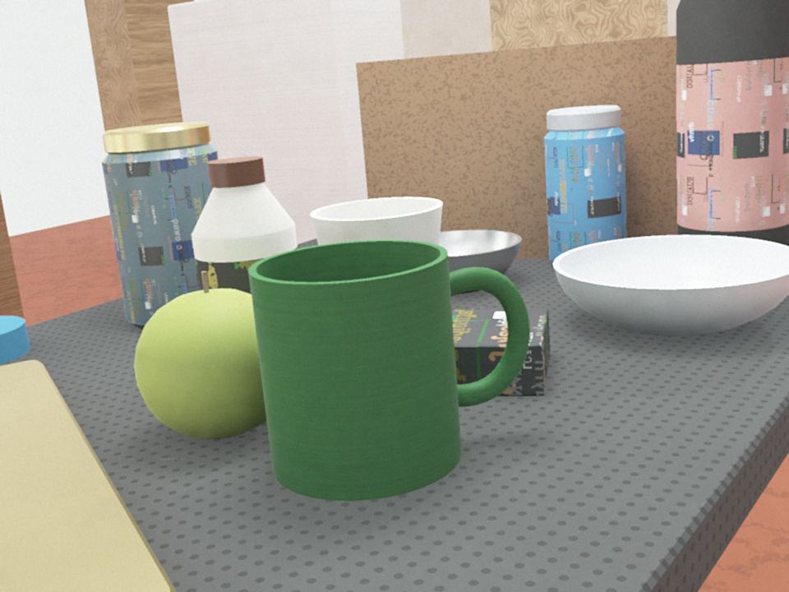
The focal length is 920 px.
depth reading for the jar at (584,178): 0.689 m
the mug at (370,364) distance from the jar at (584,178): 0.386 m
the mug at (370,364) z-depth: 0.354 m
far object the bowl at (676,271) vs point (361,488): the bowl at (676,271)
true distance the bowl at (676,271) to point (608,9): 1.724 m
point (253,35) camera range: 2.163 m
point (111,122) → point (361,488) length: 3.834 m
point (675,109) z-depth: 0.733 m
